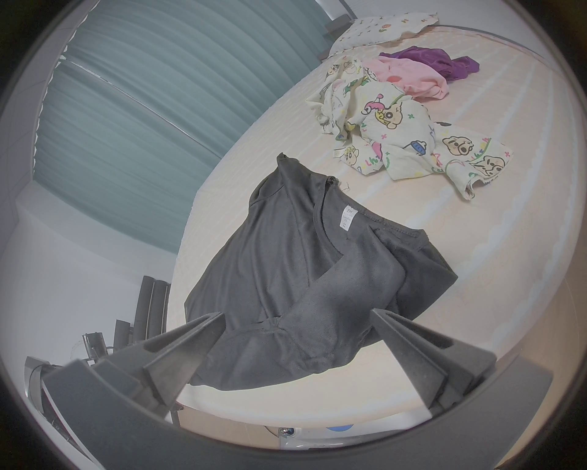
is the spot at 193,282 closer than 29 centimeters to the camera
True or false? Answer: False
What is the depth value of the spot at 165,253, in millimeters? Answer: Somewhere near 2021 millimeters.
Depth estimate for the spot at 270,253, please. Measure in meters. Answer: Around 0.282 meters.
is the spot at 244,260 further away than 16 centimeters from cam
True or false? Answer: True
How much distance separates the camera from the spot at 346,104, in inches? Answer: I'd estimate 7.6 inches.
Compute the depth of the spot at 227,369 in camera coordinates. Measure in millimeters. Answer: 226 millimeters or so.
